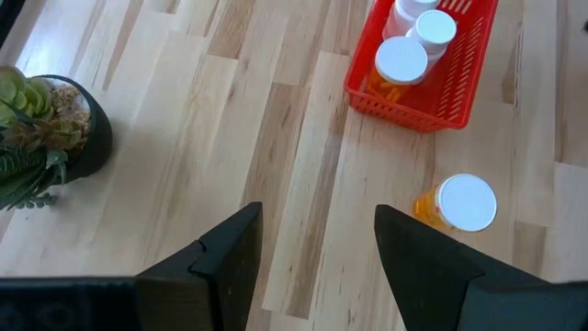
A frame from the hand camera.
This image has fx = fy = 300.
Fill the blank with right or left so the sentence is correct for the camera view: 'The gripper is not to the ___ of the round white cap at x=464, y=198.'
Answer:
right
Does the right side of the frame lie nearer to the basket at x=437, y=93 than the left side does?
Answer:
yes
